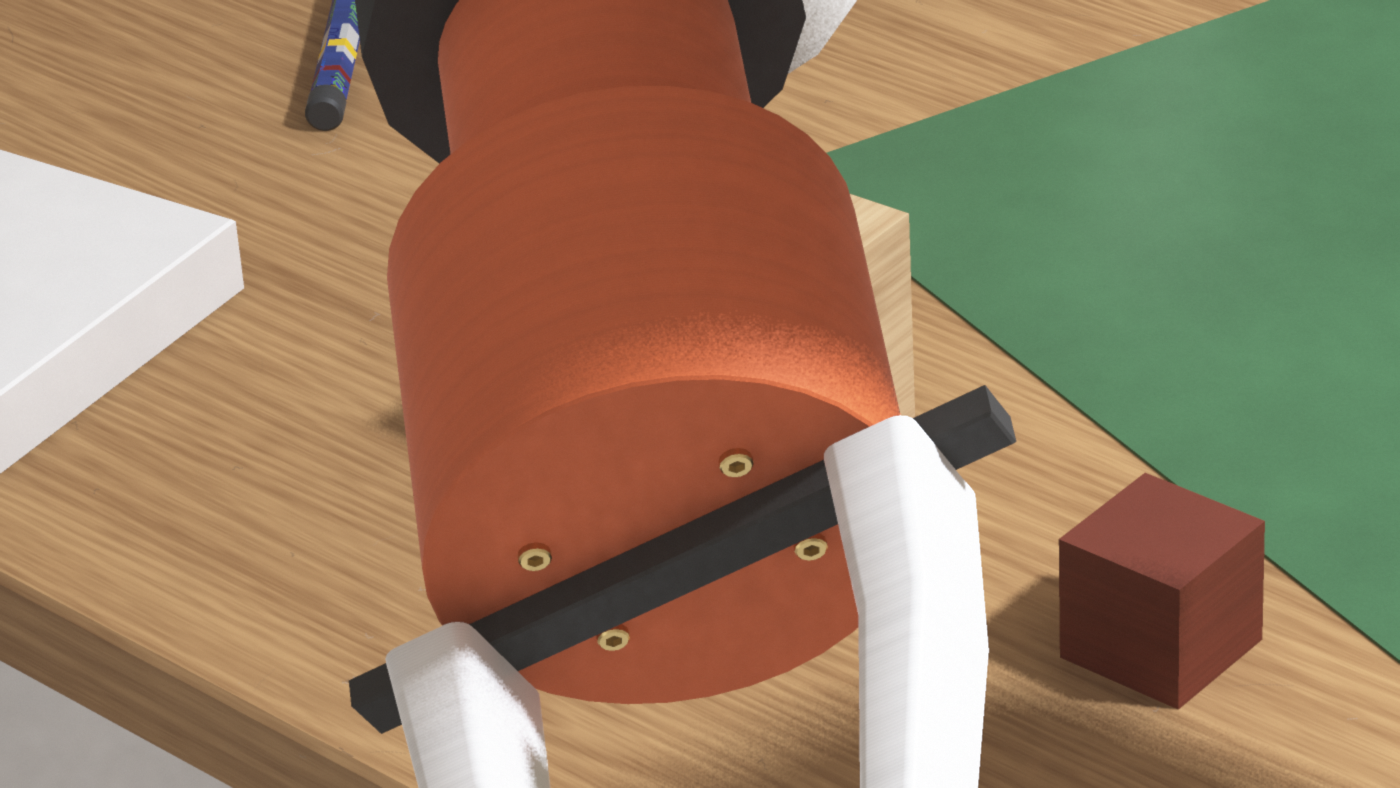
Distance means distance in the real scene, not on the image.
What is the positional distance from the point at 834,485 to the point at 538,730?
0.064 meters

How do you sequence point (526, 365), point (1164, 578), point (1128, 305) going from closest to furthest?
point (526, 365) → point (1164, 578) → point (1128, 305)

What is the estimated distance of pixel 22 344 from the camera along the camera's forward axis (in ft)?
3.605

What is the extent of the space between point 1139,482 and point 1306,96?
24.2 cm

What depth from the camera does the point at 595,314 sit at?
2.083 feet

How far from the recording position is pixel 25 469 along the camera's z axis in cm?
109.1

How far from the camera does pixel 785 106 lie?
4.019 feet

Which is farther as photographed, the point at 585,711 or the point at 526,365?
the point at 585,711

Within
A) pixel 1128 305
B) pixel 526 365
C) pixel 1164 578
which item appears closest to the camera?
pixel 526 365

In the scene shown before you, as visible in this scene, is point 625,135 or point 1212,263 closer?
point 625,135

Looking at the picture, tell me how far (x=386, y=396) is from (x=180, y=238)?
74mm

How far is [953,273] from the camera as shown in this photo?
3.754 feet

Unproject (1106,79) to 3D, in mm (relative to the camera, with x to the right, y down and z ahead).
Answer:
(113, -87, 1226)

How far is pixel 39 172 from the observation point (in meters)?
1.171

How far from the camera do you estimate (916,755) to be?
0.596 metres

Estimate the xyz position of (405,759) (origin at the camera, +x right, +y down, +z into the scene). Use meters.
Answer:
(-0.066, 0.082, 0.985)

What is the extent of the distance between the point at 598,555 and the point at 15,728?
1.560 meters

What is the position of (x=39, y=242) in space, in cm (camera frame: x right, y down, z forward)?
(-17.1, -3.9, 114.0)

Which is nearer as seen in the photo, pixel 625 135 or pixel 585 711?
pixel 625 135

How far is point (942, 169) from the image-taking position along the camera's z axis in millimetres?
1189

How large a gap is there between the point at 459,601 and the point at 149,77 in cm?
62.8

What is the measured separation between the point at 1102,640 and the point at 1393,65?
0.294 metres

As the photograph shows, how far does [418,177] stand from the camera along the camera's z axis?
1.203m
